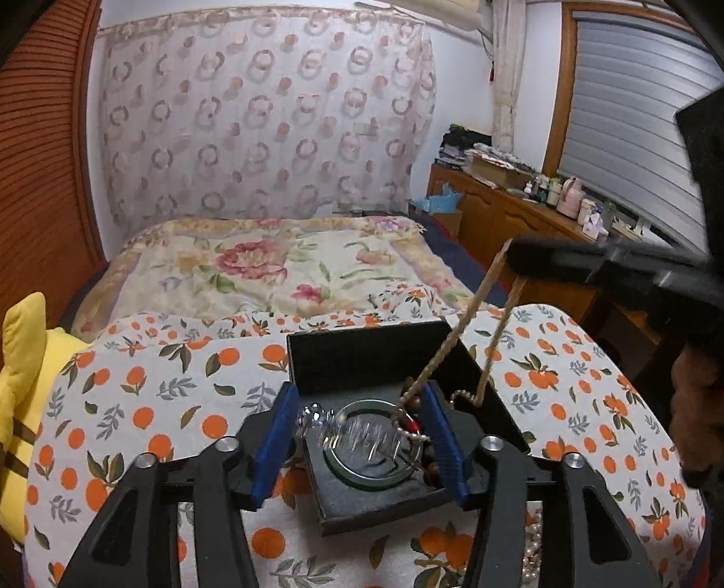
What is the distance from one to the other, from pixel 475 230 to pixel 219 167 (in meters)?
1.708

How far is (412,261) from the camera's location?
3.562 feet

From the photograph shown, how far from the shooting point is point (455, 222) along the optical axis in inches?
72.25

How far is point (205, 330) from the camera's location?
0.520 m

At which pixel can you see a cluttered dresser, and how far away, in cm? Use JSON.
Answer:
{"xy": [527, 215], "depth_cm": 137.3}

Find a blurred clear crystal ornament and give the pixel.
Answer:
(349, 431)

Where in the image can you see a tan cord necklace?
(456, 333)

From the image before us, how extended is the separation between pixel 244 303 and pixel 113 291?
43.6 centimetres

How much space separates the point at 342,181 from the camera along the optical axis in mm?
1962

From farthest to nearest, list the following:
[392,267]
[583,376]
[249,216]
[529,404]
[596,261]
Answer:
[249,216]
[392,267]
[583,376]
[529,404]
[596,261]

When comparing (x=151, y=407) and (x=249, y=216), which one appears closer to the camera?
(x=151, y=407)

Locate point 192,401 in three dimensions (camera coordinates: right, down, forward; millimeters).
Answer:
(-138, 85, 196)

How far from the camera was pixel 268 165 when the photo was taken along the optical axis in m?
1.734

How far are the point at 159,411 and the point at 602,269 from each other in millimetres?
292

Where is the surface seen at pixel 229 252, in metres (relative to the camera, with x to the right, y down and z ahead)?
(-0.497, -0.161, 1.010)

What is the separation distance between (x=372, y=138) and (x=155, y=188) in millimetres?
1518

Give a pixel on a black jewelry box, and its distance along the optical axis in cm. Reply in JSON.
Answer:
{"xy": [342, 367], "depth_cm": 21.8}

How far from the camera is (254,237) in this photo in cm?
112.0

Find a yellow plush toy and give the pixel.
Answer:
(19,395)

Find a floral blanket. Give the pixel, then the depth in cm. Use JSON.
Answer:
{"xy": [266, 267], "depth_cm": 94.0}

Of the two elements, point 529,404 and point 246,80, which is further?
point 246,80

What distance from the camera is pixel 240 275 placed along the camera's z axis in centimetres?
87.8

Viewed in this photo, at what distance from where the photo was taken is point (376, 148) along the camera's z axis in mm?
1883
